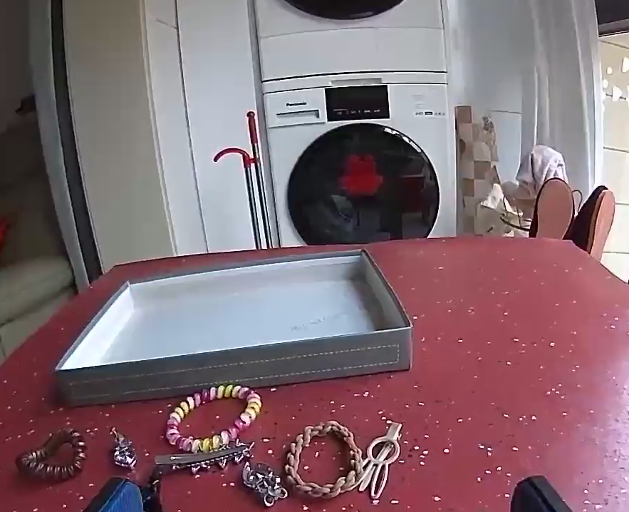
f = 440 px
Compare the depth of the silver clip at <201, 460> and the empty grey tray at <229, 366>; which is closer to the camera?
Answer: The silver clip
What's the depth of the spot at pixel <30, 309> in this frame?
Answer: 106.7 cm
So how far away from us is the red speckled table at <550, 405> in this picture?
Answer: 26.4 cm
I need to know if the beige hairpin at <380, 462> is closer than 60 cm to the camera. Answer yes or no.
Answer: Yes
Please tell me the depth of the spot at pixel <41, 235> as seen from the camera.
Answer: 136.0 cm
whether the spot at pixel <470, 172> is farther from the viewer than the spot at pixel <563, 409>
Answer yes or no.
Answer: Yes
